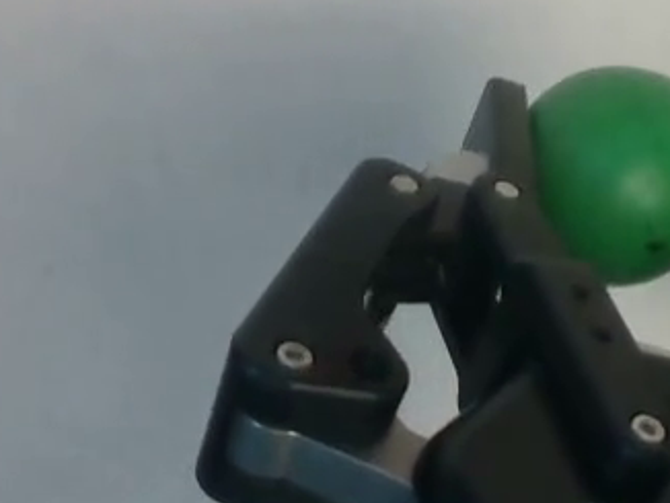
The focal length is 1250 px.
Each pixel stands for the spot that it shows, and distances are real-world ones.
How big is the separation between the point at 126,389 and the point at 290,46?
0.481ft

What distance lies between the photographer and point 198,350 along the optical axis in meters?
0.432

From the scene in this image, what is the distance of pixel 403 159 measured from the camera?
0.382 meters

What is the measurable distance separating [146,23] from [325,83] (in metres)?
0.052

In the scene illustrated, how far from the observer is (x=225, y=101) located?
376 millimetres

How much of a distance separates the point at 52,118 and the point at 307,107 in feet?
0.245

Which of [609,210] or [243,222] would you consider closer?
[609,210]

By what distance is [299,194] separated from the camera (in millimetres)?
393

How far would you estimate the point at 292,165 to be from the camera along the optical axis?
387mm

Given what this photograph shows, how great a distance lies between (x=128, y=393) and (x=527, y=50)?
0.188 meters

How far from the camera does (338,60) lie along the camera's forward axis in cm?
36.6

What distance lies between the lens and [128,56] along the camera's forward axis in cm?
37.0

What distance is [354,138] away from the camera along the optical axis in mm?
380

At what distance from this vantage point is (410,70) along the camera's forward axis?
0.366m

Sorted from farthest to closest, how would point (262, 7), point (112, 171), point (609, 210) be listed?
1. point (112, 171)
2. point (262, 7)
3. point (609, 210)

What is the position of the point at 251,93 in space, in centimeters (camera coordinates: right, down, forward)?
(-2.4, -4.6, 37.4)

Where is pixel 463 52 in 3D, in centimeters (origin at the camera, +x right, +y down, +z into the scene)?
(3.7, -5.7, 36.1)

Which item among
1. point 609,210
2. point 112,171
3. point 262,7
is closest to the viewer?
point 609,210

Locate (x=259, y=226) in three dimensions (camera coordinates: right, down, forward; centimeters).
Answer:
(-2.4, -0.8, 40.1)

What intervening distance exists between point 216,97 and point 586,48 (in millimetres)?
108

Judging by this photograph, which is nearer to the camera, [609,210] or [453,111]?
[609,210]
